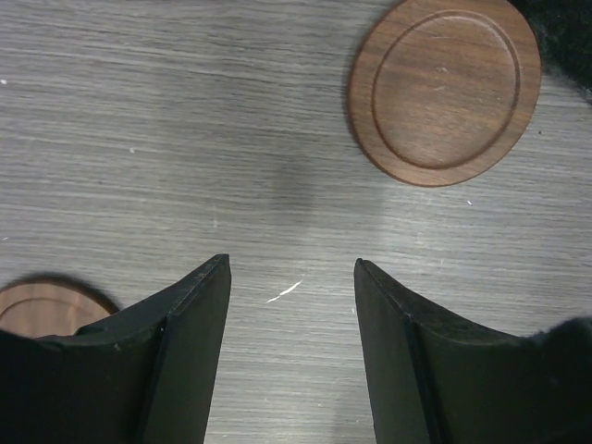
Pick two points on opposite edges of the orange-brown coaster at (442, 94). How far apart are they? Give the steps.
Real size ≈ 8.8 cm
Edges: (349, 93), (537, 93)
Size in the image = 537 − 349 = 188 px
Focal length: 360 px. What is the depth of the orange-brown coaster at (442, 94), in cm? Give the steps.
Distance = focal length × real size / size in the image = 360 × 8.8 / 188 = 16.9 cm
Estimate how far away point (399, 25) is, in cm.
15.8
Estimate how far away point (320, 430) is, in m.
0.244
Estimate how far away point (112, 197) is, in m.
0.191
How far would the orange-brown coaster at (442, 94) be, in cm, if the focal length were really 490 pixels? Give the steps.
Distance = focal length × real size / size in the image = 490 × 8.8 / 188 = 22.9 cm
